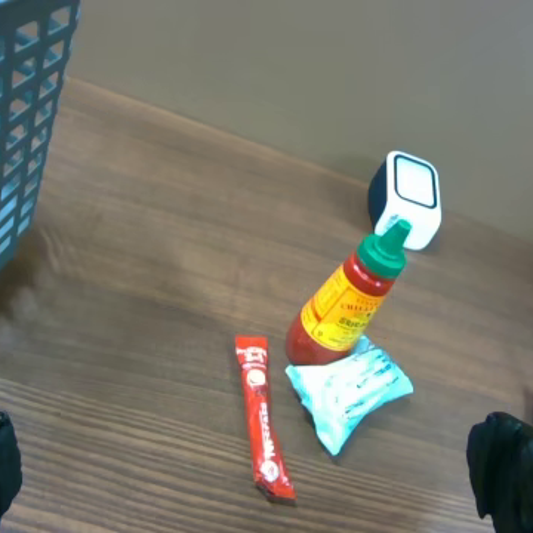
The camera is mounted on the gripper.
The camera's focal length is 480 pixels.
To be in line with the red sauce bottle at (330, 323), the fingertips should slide 7.3 centimetres right.
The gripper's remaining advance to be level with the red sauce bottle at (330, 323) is 30.1 centimetres.
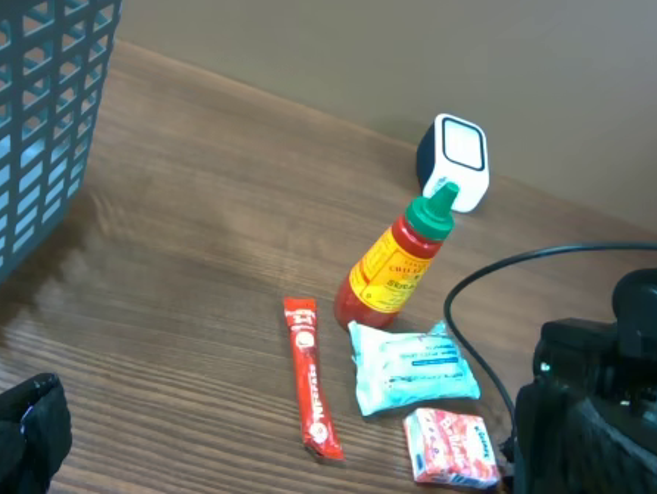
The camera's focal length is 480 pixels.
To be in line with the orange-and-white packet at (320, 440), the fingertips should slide 1.7 centimetres right.
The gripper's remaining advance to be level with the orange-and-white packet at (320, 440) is 19.6 centimetres.
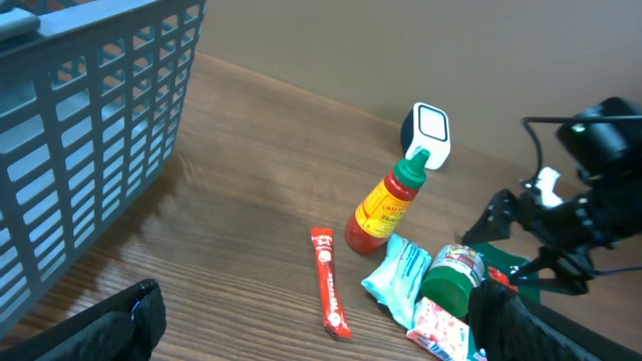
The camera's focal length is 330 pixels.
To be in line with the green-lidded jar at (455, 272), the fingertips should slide 18.1 centimetres right.
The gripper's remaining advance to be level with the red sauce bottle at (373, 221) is 30.3 centimetres.
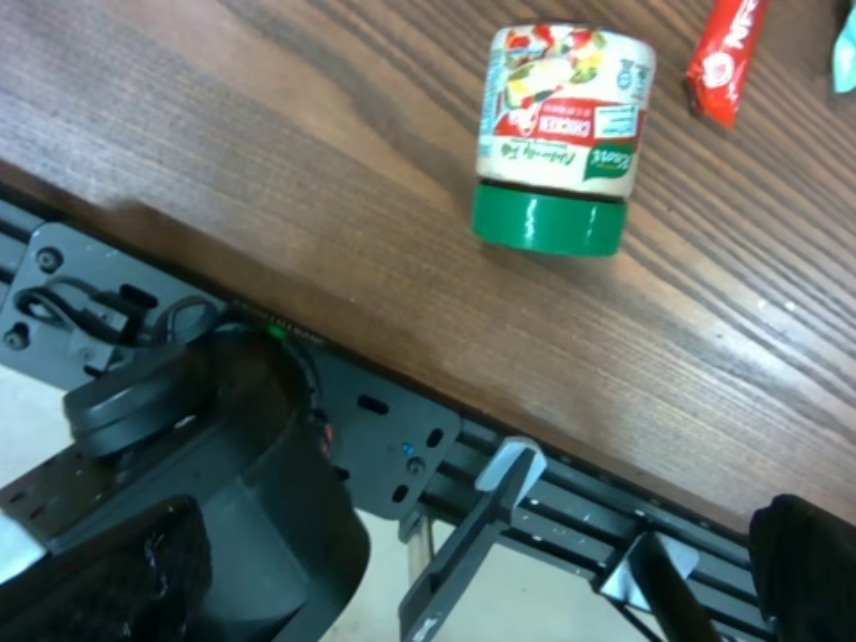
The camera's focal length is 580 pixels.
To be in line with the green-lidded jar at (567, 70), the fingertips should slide 3.0 centimetres right.
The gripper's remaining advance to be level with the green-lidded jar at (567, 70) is 15.7 centimetres.
